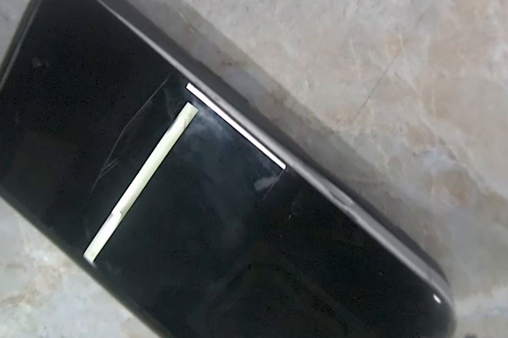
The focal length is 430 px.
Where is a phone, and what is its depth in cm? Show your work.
Location: (244, 253)
Opposite edges: (123, 303), (274, 127)
Size in the image = sqrt((274 - 123)^2 + (303 - 127)^2) = 232 px
True size ≈ 7.3 cm
Depth = focal length * true size / size in the image = 430 * 7.3 / 232 = 13.5 cm
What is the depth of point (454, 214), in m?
0.13
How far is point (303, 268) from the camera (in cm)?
12.6
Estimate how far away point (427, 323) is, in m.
0.12
